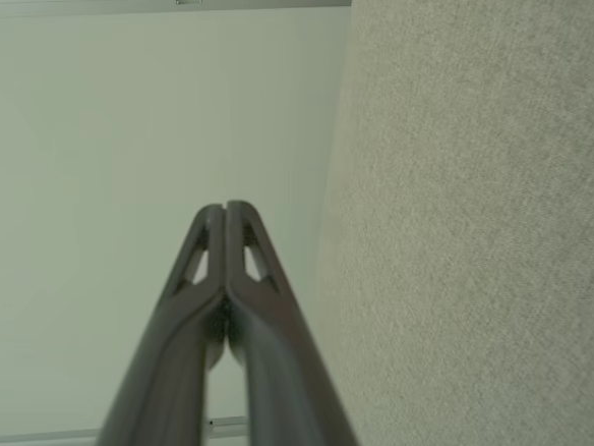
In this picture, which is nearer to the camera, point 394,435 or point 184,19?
point 394,435

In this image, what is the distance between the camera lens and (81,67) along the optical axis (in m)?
0.661

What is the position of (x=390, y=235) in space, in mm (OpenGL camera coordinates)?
(55, -7, -318)

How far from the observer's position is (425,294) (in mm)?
281

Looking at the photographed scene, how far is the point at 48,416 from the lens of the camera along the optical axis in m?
1.079

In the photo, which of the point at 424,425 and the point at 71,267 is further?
the point at 71,267

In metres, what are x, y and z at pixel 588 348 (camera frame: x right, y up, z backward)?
(0.092, -0.040, -0.181)

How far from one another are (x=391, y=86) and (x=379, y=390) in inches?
7.89

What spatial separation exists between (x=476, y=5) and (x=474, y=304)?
128 mm

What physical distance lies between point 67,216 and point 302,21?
19.21 inches

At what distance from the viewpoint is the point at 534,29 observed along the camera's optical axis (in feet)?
0.612

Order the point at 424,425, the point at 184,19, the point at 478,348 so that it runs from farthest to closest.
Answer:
the point at 184,19 → the point at 424,425 → the point at 478,348

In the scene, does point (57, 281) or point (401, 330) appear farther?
point (57, 281)

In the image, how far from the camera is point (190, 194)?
2.704 ft

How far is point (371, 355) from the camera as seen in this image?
0.371 metres

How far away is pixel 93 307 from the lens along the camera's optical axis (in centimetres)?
92.2

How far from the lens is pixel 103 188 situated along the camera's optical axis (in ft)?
2.563

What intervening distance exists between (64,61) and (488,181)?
0.623m

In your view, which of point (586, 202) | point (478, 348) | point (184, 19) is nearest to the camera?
point (586, 202)

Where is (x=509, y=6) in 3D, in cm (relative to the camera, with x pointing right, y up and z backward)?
(8.0, 8.2, -19.7)

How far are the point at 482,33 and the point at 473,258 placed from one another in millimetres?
95

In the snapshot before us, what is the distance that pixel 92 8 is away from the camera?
2.031ft

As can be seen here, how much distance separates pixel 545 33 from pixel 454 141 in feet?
0.220
